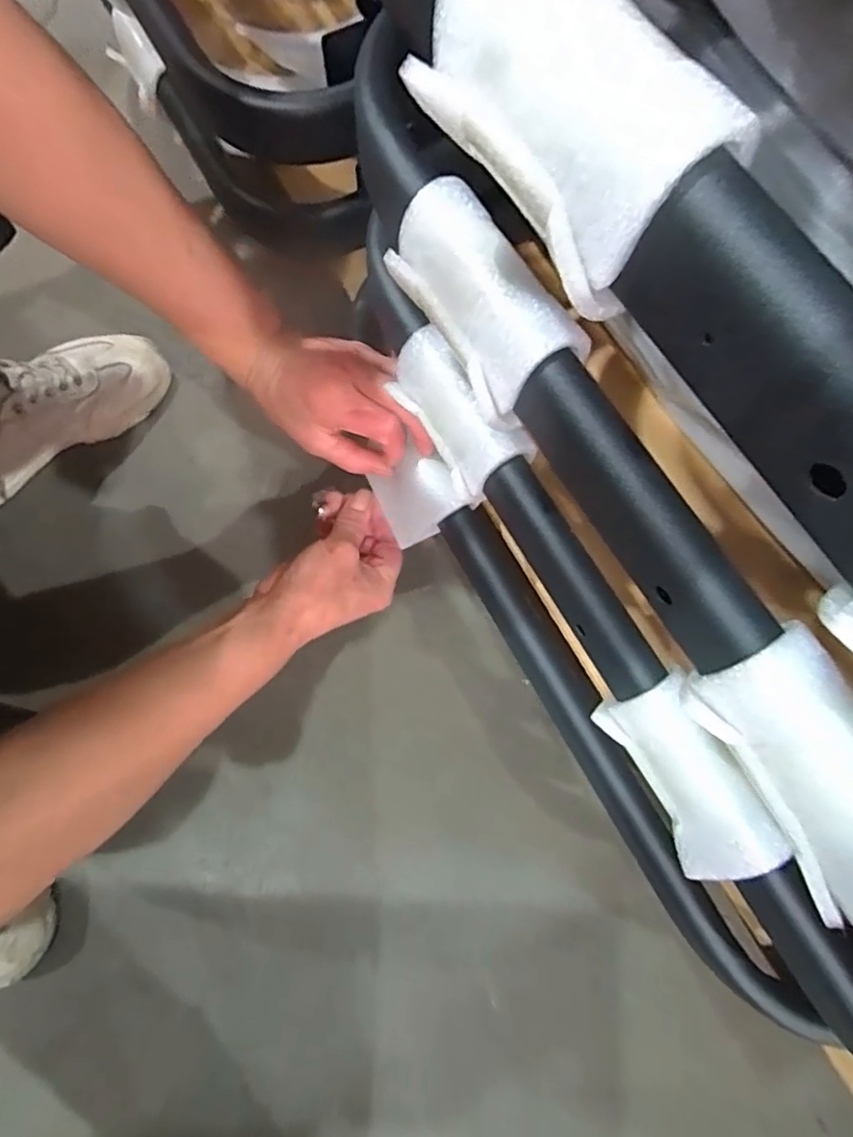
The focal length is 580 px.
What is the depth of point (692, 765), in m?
0.229
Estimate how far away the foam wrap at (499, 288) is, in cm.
21.0
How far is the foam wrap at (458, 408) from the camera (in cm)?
28.7
